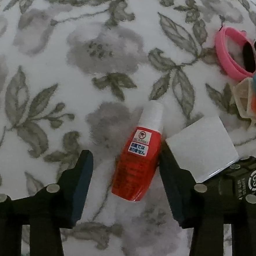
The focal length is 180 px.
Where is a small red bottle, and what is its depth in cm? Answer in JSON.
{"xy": [136, 165], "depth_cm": 11.4}
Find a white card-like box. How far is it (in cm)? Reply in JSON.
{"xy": [202, 146], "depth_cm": 11.4}
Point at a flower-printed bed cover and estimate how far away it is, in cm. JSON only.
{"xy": [38, 54], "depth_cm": 15.0}
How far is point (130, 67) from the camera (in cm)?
15.2
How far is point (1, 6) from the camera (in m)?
0.16
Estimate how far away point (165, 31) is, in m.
0.16
